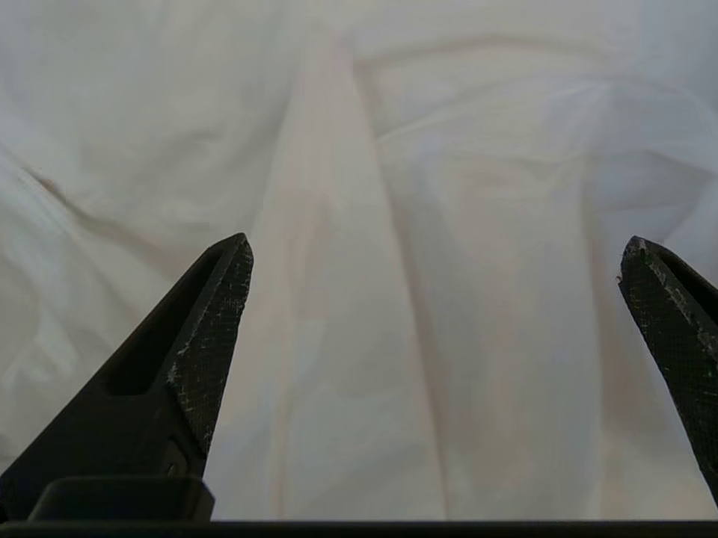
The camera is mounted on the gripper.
camera to pixel (x=25, y=298) distance pls
Give it in cm. -> roughly 29.1cm
camera to pixel (x=467, y=279) distance pls
Give it in cm. -> roughly 18.5cm
camera to pixel (x=631, y=371) distance pls
Give it in cm. -> roughly 17.2cm
camera to pixel (x=572, y=173) distance pls
Give it in cm. -> roughly 19.1cm
camera to pixel (x=453, y=311) distance pls
Give it in cm. -> roughly 18.8cm
camera to pixel (x=493, y=362) distance pls
Give it in cm. -> roughly 18.2cm
